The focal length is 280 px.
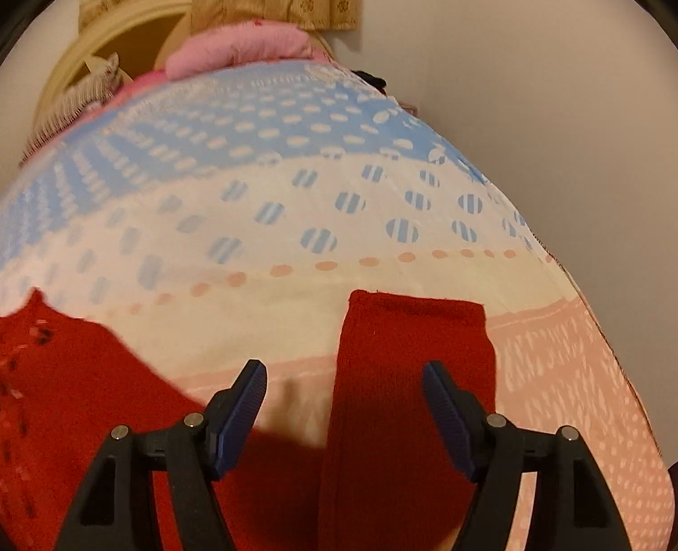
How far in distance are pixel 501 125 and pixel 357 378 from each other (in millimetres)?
1227

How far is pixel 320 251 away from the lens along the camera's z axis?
0.22m

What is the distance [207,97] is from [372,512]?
2.355 ft

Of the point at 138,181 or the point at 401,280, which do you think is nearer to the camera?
the point at 401,280

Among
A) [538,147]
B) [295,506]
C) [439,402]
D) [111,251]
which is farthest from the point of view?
[538,147]

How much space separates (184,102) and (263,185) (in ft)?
1.51

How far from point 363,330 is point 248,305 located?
0.08 metres

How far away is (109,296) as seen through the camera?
18.7cm

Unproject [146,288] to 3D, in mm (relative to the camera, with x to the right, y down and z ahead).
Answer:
(-165, 9, 193)

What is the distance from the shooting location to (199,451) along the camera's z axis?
0.06 meters

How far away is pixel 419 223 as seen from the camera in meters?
0.25

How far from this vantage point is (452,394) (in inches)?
3.45

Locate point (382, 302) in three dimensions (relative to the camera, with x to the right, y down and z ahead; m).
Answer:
(0.031, 0.019, 0.194)

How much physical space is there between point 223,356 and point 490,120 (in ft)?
4.32

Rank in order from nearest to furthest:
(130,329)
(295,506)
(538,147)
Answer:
(295,506), (130,329), (538,147)

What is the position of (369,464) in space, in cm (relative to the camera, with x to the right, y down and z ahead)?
(1.7, 10.7, 12.9)

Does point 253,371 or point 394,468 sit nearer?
point 253,371

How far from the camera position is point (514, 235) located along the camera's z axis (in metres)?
0.26

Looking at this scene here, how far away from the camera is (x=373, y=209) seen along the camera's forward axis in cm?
25.4

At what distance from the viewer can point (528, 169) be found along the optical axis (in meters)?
0.85

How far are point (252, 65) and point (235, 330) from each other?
35.63 inches

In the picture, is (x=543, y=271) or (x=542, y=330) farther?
(x=543, y=271)

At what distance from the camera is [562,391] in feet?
0.52
